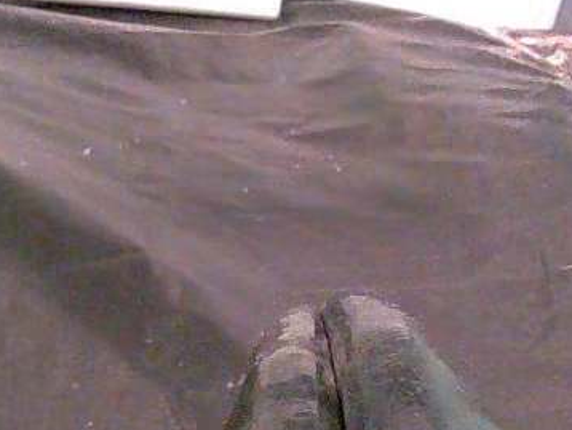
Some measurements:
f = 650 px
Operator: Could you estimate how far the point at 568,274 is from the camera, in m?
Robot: 0.22 metres
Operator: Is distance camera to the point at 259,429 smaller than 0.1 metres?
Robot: Yes
